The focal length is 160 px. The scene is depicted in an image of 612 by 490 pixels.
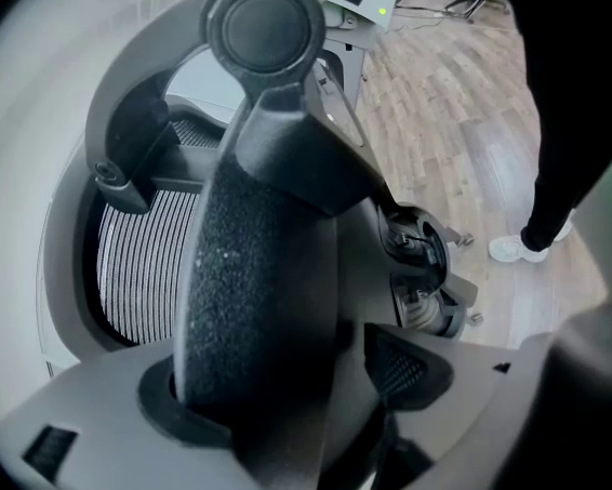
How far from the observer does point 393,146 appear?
1053mm

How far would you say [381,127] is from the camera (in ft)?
3.82

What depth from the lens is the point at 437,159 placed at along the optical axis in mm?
767

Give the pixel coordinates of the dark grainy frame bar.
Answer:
(263, 293)

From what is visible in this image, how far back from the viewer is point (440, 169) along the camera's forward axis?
751 millimetres

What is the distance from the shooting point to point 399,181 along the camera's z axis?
0.99 meters

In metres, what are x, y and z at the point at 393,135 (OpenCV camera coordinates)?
(0.686, -0.855, 1.057)

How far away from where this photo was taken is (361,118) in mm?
1389

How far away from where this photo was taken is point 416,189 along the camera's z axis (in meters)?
0.88

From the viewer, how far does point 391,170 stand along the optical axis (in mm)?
1054
